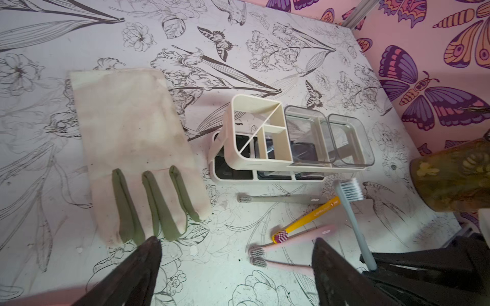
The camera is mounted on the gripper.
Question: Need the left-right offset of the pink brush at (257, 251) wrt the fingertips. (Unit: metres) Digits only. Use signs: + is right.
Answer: +0.031

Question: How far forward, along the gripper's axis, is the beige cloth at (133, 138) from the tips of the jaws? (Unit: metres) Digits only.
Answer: 0.162

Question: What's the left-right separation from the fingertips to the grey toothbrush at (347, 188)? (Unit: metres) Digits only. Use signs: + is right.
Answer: +0.090

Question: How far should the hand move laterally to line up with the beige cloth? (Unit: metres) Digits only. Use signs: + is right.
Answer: -0.146

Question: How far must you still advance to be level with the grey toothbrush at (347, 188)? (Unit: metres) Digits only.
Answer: 0.048

